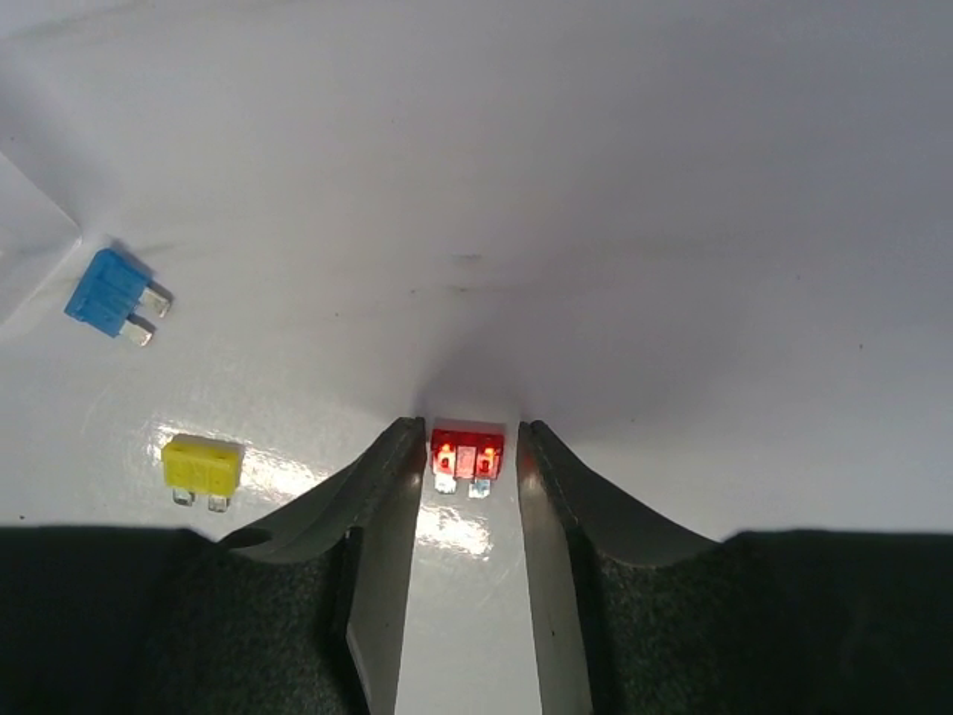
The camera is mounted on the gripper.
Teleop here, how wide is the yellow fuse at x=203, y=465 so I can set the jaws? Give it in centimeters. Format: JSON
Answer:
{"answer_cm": 1.9}
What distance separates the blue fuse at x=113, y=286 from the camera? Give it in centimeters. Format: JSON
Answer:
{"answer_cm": 13.7}
